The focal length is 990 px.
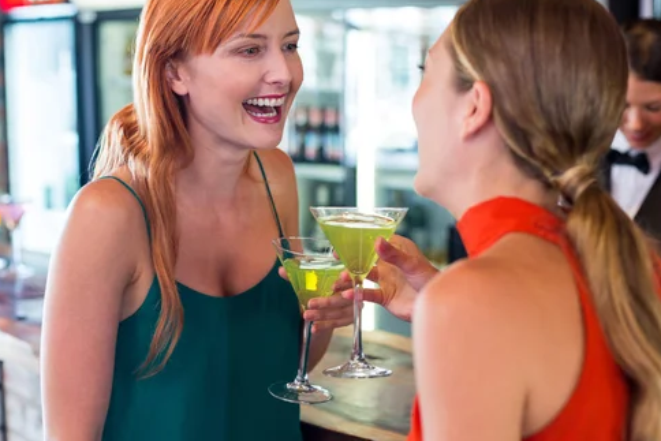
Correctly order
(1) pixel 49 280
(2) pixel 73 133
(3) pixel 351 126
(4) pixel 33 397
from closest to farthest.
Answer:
(1) pixel 49 280 → (4) pixel 33 397 → (3) pixel 351 126 → (2) pixel 73 133

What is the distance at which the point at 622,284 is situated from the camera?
1016 mm

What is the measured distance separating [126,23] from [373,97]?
1.98 m

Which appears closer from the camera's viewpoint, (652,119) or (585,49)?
(585,49)

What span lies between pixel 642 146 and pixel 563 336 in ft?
7.59

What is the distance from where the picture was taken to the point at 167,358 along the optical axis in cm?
169

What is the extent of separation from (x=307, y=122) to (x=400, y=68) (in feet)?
2.56

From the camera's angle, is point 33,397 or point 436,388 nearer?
point 436,388

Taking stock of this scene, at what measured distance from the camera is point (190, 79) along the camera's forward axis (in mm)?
1720

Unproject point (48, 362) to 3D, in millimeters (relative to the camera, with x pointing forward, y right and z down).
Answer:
(1605, -454, 229)

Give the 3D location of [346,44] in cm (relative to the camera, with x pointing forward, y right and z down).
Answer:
(455, 7, -81)

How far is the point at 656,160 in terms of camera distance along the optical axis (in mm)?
3161

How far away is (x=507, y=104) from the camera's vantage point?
3.38ft

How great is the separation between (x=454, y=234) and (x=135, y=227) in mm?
2736

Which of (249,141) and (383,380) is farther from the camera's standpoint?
(383,380)

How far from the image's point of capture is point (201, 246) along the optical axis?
1.80m

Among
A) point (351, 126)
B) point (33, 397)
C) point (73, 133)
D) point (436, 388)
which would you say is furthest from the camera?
point (73, 133)

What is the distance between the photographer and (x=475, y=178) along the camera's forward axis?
1.09 m

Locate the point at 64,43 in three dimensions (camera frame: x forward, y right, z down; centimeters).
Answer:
(661, -177, -118)

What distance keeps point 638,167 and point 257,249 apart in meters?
1.73

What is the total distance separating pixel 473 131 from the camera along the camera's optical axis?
1.07 metres

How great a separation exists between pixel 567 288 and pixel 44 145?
638 centimetres

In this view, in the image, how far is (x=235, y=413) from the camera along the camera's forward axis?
5.91 feet
